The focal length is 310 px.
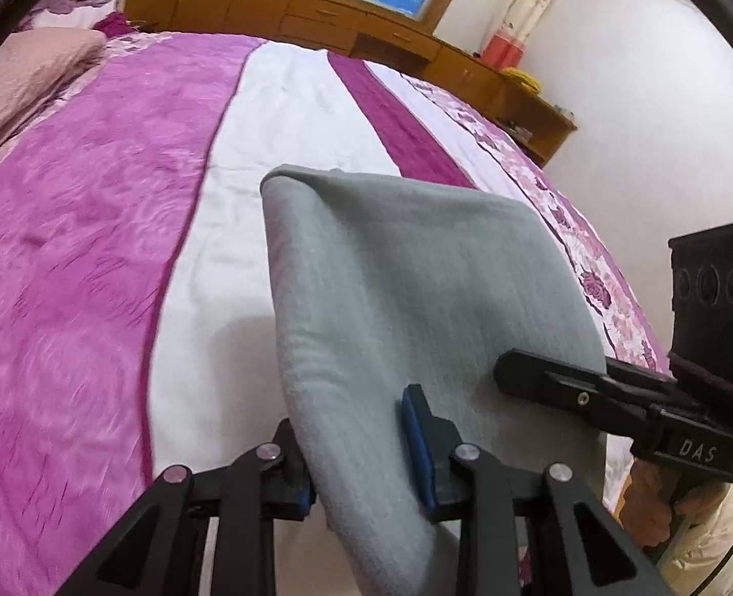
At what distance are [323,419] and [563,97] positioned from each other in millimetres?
2594

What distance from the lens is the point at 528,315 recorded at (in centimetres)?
12.7

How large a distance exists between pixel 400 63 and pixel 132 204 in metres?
2.348

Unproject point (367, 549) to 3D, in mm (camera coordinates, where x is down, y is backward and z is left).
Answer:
(64, -60, 0)

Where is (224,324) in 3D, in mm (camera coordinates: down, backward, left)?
(19, -213, 105)

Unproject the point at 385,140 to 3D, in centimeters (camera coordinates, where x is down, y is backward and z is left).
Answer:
(-29.5, -53.2, -3.5)

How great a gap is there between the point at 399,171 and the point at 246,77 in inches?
17.49

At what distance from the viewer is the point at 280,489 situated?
6.6 centimetres

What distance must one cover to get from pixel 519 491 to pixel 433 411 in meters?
0.052

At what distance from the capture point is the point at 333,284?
4.43 inches

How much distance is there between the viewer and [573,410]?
0.317 feet

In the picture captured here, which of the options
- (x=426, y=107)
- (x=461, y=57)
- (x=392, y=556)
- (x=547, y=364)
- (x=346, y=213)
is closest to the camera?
(x=392, y=556)

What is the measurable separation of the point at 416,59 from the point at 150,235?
2423 millimetres

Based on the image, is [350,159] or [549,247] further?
[350,159]

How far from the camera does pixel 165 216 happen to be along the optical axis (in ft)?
0.840

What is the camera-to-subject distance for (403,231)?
13.2 cm

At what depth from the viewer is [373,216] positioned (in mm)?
130

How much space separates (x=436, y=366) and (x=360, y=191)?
0.263ft

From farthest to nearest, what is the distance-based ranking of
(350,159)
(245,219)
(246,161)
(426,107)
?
1. (426,107)
2. (350,159)
3. (246,161)
4. (245,219)

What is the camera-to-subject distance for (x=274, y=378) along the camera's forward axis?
202 mm

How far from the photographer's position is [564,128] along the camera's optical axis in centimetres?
162.4

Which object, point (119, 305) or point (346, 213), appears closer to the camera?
point (346, 213)

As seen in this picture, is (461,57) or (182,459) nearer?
(182,459)
